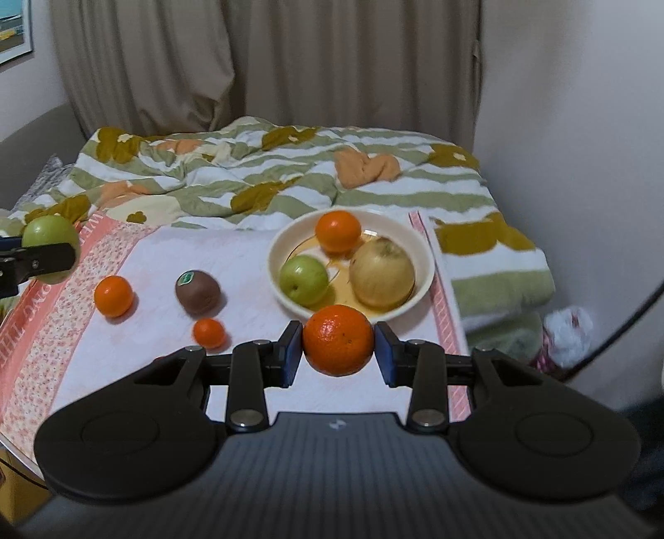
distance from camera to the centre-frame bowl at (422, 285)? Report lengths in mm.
325
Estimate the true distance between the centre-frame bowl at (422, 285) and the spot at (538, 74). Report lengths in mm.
865
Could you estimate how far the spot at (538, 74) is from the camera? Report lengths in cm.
67.5
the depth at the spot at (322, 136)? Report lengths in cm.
114.0
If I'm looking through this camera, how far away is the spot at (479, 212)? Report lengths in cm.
75.6
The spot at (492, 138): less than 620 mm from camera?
No.
